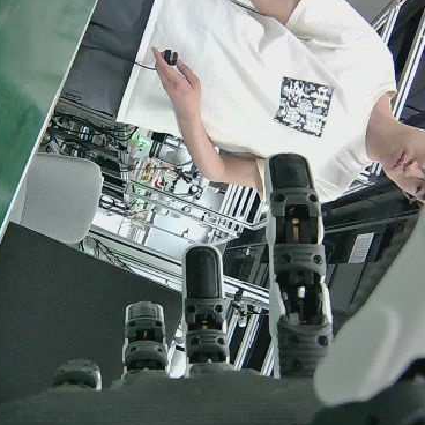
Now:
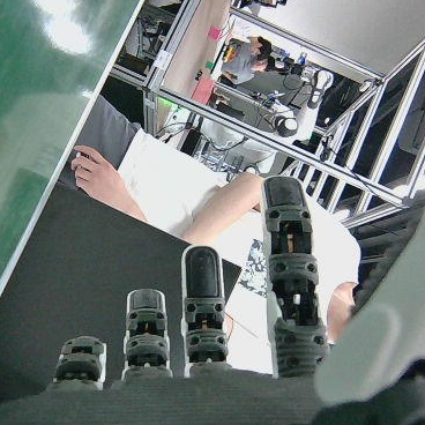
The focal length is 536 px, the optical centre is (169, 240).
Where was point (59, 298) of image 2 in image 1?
[23, 332]
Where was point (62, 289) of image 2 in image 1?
[25, 323]
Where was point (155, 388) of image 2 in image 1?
on the gripper
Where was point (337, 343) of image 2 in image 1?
on the gripper
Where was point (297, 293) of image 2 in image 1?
moved
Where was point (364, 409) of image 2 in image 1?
on the gripper
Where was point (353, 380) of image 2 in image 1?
on the gripper
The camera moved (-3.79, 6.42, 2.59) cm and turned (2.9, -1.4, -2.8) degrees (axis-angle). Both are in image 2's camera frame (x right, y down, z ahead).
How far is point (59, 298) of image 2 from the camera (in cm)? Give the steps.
Match in image 1: (23, 332)
Lens distortion: small
Without the rotation = (23, 332) rotated by (-2.9, 1.4, 2.8) degrees = (31, 353)
Disparity in y = 353 − 298 = 55 px
Pixels from centre = 353 − 240 = 113 px
Depth = (focal length × move down − pixels from centre × move ahead) ÷ disparity = (536 × 6.42 − 113 × 2.59) ÷ 55 = (3441.12 − 292.67) ÷ 55 = 3148.45 ÷ 55 = 57.2 cm
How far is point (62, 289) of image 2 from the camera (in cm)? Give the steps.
Match in image 1: (25, 323)
Lens distortion: small
Without the rotation = (25, 323) rotated by (-2.9, 1.4, 2.8) degrees = (33, 344)
Disparity in y = 344 − 289 = 55 px
Pixels from centre = 344 − 240 = 104 px
Depth = (focal length × move down − pixels from centre × move ahead) ÷ disparity = (536 × 6.42 − 104 × 2.59) ÷ 55 = (3441.12 − 269.36) ÷ 55 = 3171.76 ÷ 55 = 57.7 cm
